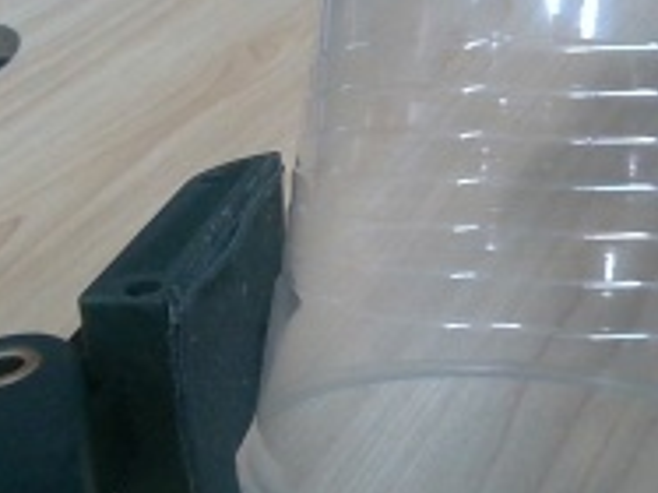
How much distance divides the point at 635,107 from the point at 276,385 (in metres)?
0.050

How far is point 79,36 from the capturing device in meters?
0.319

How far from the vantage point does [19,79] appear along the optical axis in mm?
303

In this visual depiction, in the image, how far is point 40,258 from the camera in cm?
23.6

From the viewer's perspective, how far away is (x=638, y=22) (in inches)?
2.74

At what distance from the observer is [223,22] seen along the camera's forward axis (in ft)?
1.020

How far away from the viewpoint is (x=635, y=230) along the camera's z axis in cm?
6.9

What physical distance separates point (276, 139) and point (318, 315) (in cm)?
17.7

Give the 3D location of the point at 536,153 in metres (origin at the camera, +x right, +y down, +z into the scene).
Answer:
(0.020, -0.009, 0.071)

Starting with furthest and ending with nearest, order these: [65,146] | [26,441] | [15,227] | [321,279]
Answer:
[65,146]
[15,227]
[321,279]
[26,441]

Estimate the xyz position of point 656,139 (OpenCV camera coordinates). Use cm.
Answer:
(3.1, -1.0, 6.8)

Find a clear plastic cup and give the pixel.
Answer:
[554, 170]

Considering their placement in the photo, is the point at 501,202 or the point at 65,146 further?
the point at 65,146

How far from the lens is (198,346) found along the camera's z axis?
0.077 metres

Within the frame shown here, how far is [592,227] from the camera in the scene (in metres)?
0.069

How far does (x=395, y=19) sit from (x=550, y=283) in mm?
32

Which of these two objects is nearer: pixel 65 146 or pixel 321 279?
pixel 321 279
